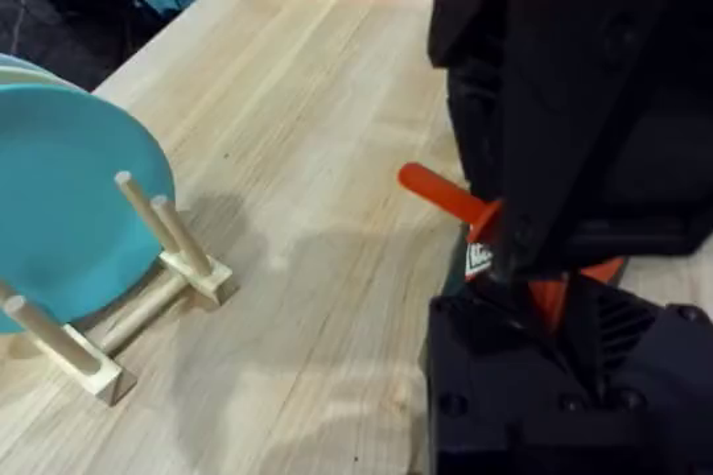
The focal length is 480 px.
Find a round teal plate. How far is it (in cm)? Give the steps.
Location: (77, 243)
Edges: (87, 95), (87, 313)
Span in the image = 313 - 95 = 218 px
True span: about 10.8 cm
Distance from the camera = focal length * true span / span in the image = 480 * 10.8 / 218 = 23.8 cm
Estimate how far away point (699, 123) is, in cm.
8.6
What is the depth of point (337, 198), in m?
0.312
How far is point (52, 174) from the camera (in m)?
0.210
